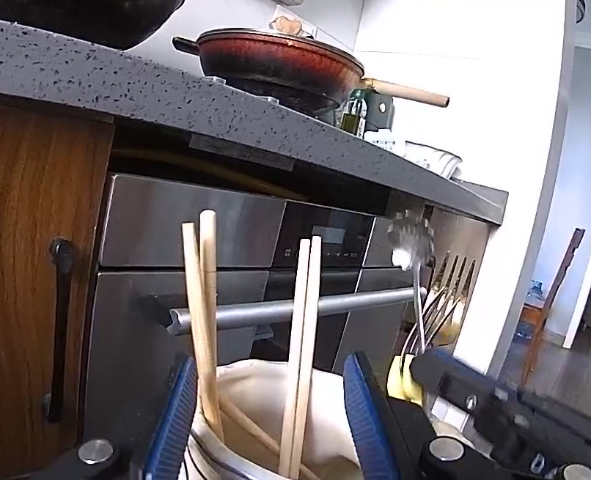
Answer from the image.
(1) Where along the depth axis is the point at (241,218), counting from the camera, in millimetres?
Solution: 427mm
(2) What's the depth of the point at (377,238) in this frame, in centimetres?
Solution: 64.4cm
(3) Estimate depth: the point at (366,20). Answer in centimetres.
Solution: 135.2cm
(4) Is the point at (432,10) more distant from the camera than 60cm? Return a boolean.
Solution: true
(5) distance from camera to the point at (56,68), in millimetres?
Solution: 232mm
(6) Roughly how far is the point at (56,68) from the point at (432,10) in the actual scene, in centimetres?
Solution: 127.7cm
